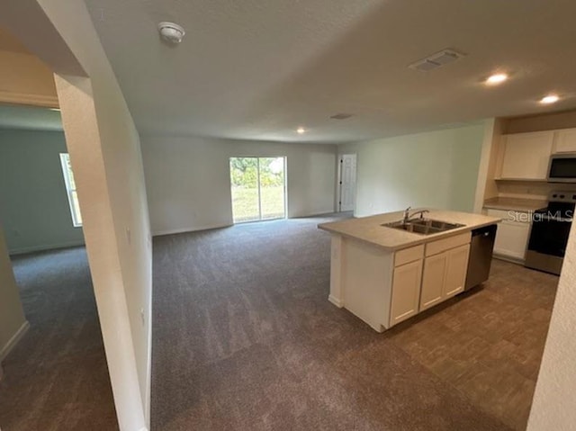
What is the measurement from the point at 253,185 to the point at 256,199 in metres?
0.38

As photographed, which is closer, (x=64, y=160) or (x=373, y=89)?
(x=373, y=89)

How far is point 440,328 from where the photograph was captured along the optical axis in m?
2.36

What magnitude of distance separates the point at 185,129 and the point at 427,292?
4460 millimetres

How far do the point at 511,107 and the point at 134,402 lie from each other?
4.76m

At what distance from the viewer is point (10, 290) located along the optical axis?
2314 millimetres

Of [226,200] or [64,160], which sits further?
[226,200]

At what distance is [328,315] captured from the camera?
260cm

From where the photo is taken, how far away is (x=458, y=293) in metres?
2.85

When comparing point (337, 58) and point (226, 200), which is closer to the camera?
point (337, 58)

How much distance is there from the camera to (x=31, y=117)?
3.36 m

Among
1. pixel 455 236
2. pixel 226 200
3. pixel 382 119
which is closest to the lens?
pixel 455 236

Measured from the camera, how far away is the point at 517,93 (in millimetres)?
2527

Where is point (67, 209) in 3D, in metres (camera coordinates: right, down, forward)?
(-4.44, -0.13, 4.98)

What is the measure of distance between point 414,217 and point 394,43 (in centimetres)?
220

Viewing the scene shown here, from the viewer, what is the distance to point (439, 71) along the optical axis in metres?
1.92

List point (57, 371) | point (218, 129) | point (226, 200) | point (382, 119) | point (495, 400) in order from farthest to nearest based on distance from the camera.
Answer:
point (226, 200) → point (218, 129) → point (382, 119) → point (57, 371) → point (495, 400)

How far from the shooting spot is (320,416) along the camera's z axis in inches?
61.3

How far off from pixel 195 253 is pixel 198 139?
9.15 feet

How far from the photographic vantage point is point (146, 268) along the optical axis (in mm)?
2836

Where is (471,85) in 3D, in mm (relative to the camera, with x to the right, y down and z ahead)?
(1676, -1186, 2271)

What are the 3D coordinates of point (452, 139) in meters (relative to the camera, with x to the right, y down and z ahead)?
(3.25, -1.50, 4.91)

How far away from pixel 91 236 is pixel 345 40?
5.54ft
